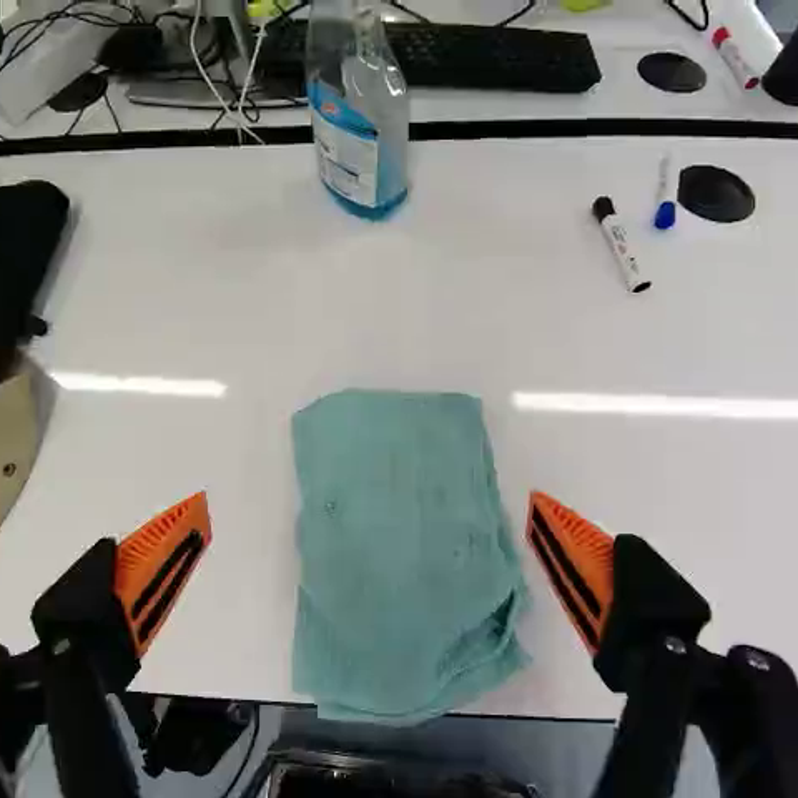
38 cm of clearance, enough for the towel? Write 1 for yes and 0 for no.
1

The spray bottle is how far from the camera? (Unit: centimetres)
About 35.5 cm

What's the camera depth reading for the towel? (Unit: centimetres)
About 28.9 cm

